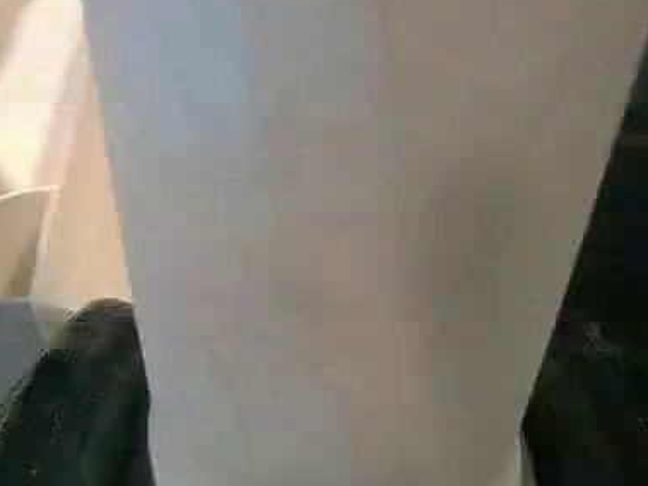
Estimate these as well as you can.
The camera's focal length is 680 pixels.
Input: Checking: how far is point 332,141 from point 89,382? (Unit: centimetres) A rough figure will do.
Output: Straight line: 5 centimetres.
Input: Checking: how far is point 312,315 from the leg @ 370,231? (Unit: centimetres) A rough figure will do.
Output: Straight line: 1 centimetre.
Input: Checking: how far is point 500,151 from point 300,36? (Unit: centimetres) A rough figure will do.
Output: Straight line: 2 centimetres.
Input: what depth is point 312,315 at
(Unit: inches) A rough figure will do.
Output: Roughly 2 inches.
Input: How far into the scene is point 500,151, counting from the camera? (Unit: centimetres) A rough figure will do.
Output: 5 centimetres or so.
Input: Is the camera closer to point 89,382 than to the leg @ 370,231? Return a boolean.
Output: false
